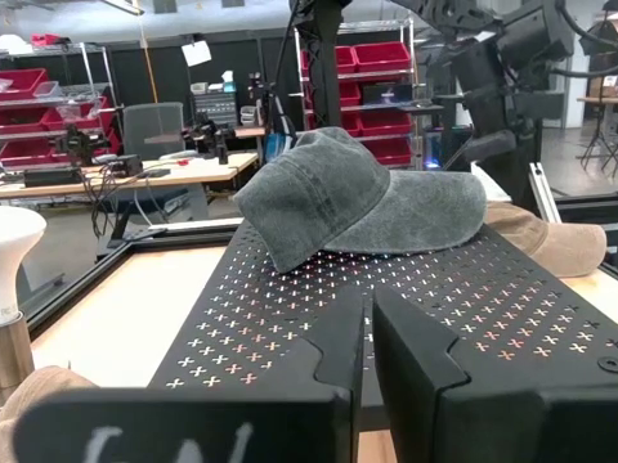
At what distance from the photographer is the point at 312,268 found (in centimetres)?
29.4

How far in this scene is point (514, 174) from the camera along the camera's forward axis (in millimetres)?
528

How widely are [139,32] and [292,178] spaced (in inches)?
213.95

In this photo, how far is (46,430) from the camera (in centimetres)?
3.5

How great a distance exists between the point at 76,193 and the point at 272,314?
7.376 feet

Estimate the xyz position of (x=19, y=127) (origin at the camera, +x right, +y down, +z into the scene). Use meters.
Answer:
(-3.180, -1.141, 4.742)

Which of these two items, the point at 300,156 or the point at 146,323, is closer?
the point at 300,156

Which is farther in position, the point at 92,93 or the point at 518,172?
the point at 92,93

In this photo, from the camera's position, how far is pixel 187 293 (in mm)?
604

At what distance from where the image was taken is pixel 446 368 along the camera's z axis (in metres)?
0.063

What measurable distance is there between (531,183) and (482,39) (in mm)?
320

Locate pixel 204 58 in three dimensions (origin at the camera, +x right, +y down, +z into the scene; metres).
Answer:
(-1.223, -2.026, 4.954)

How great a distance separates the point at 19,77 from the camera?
4788mm

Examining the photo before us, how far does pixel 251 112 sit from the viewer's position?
16.049ft

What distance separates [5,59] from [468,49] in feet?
19.327

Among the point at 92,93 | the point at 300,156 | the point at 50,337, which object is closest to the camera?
the point at 300,156

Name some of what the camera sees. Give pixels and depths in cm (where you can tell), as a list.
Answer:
- perforated black stand (431,309)
- grey-green cap (354,193): 30.9 cm

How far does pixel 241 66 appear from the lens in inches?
195.28
